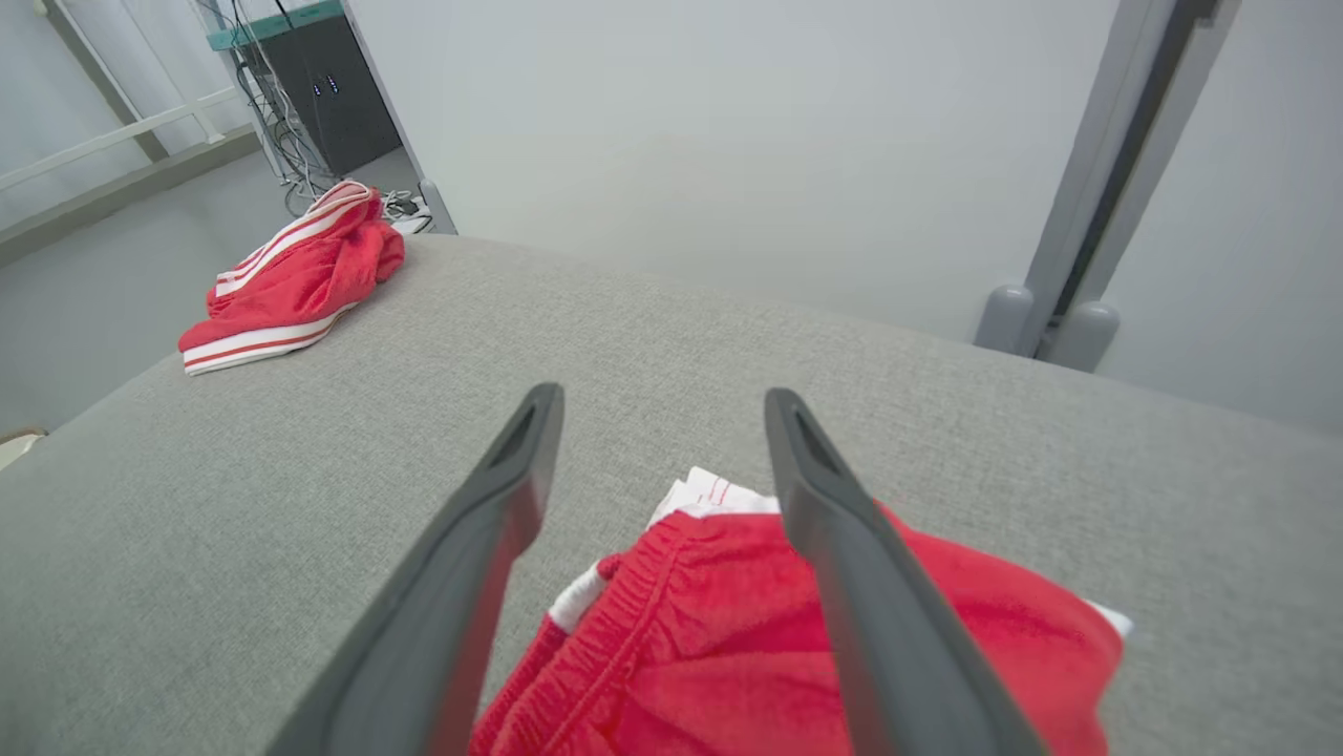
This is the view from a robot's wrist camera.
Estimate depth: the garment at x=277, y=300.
The depth is 349 millimeters.
